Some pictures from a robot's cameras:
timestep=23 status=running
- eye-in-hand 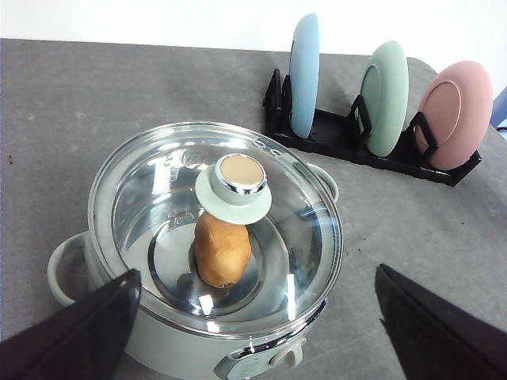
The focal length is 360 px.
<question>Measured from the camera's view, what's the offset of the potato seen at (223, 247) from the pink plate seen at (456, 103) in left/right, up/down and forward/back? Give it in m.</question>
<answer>left: 0.371, down: 0.206 and back: 0.253</answer>
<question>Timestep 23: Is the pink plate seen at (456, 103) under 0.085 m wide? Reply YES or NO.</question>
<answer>NO</answer>
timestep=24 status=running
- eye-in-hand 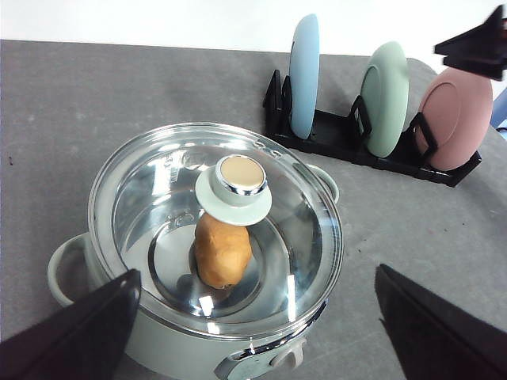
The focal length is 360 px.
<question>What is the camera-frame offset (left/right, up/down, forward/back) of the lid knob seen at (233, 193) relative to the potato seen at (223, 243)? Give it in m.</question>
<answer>right: 0.016, up: 0.052 and back: 0.069</answer>
